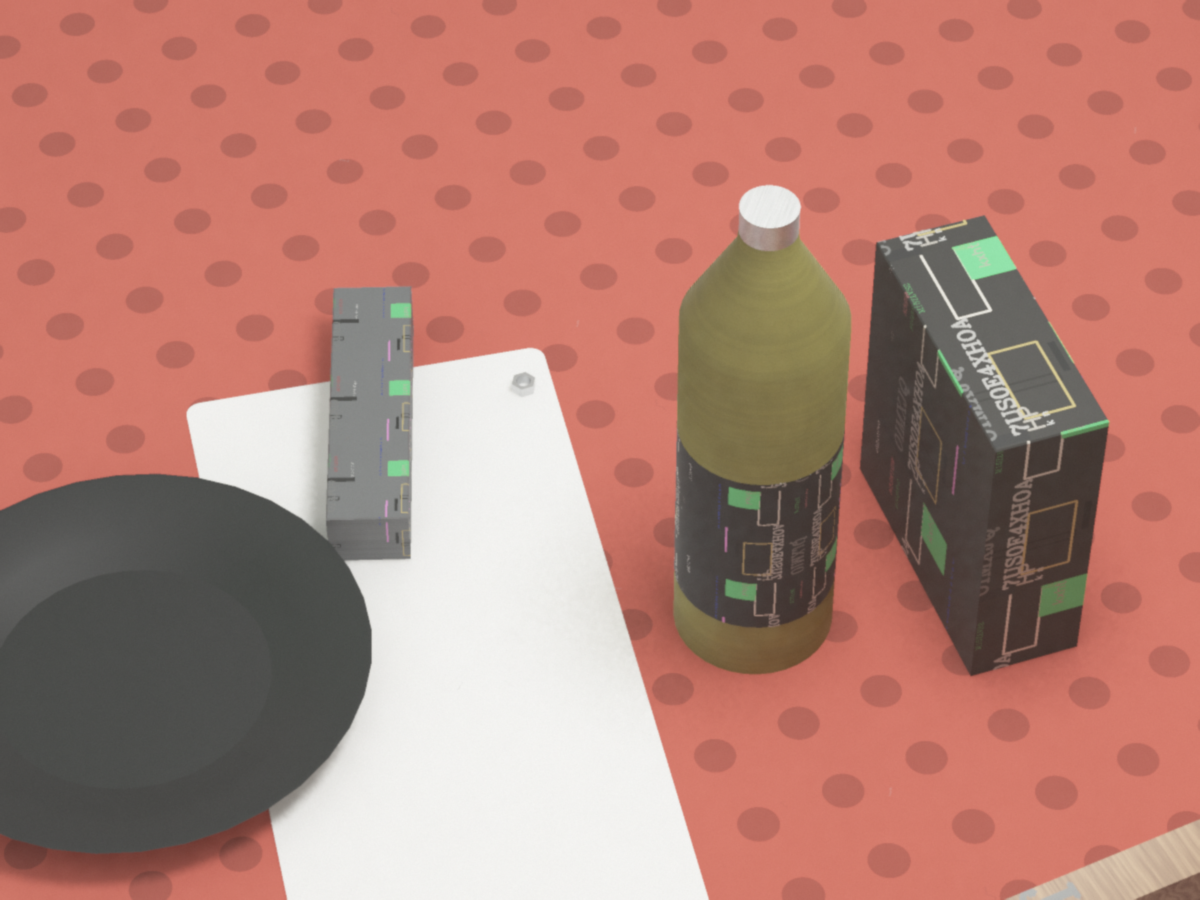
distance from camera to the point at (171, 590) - 2.1 m
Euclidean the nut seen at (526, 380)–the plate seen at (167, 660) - 0.3 m
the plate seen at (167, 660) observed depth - 2.0 m
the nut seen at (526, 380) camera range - 2.2 m
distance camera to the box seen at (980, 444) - 1.9 m
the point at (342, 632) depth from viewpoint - 2.0 m
